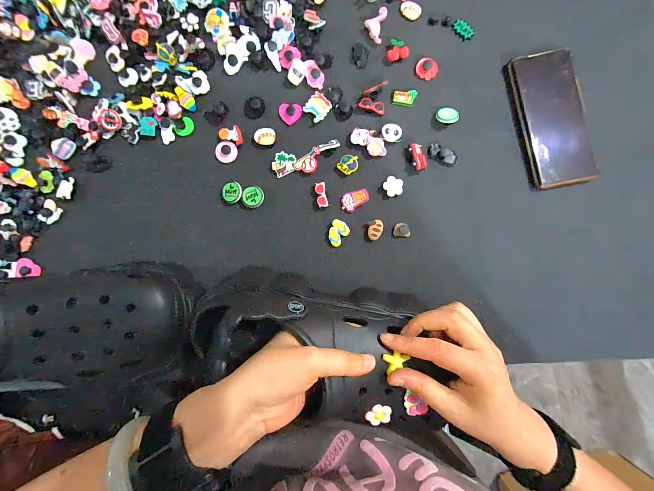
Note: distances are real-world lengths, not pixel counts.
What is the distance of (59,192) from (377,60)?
1.389 feet

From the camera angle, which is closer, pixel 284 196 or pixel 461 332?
pixel 461 332

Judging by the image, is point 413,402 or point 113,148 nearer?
point 413,402

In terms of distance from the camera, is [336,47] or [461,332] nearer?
[461,332]

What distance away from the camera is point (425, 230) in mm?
332

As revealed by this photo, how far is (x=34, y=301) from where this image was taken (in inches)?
9.48

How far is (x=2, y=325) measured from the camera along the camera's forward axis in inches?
9.21

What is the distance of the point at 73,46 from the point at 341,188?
38.6 cm

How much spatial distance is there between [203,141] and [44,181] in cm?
19.9

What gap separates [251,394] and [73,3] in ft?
1.690

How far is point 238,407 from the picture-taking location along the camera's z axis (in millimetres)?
194

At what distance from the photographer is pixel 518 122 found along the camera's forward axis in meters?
0.333

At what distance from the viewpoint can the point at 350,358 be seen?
22.0 centimetres

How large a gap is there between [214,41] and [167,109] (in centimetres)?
10.7

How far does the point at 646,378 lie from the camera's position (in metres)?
1.057

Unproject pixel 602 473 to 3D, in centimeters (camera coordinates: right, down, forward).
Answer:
(25.9, 21.4, 25.8)

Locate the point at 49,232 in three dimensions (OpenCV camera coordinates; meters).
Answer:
(-0.341, -0.016, 0.337)

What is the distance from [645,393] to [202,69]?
1735 mm

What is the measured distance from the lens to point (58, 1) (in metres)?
0.346

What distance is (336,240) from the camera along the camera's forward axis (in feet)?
1.069

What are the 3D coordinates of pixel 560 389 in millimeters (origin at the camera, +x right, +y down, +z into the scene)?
(893, 552, 1049)
